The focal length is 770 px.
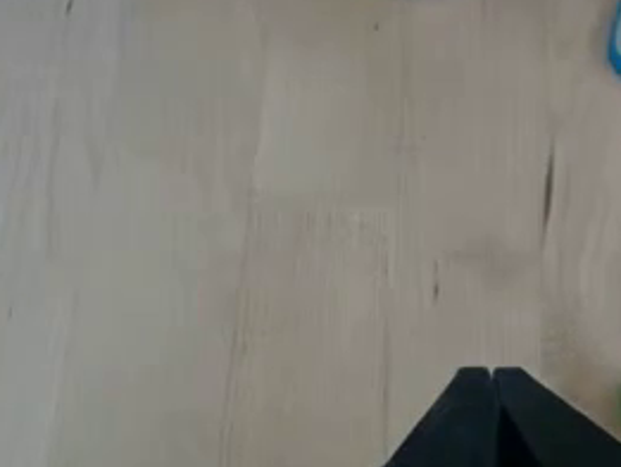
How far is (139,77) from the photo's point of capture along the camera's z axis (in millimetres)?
259

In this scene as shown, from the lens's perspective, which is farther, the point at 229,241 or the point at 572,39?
the point at 572,39

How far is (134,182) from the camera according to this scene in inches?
9.72

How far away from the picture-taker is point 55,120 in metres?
0.25

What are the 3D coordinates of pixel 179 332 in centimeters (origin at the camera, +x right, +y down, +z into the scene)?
(-3.8, 2.9, 23.1)

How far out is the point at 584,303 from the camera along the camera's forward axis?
0.788ft

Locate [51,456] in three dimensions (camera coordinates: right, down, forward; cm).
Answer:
(-7.1, 6.1, 21.8)

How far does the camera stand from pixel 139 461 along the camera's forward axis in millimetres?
218

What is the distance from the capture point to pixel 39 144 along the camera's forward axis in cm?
24.9

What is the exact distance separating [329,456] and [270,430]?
0.061ft

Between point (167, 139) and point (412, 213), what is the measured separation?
8.1 cm

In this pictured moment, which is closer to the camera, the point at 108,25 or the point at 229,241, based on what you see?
the point at 229,241

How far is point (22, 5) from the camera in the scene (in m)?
0.27

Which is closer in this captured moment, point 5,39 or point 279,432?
point 279,432

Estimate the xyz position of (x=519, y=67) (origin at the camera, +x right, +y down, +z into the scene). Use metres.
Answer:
(0.075, -0.059, 0.269)

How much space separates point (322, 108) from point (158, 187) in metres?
0.06

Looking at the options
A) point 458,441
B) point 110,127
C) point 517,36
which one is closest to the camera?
point 458,441

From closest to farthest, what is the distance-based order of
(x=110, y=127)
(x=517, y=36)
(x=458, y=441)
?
(x=458, y=441)
(x=110, y=127)
(x=517, y=36)

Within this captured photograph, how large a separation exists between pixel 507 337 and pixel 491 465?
0.17m

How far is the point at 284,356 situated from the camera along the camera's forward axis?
0.23m

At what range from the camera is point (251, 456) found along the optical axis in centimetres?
22.0

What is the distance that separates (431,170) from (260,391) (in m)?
0.09
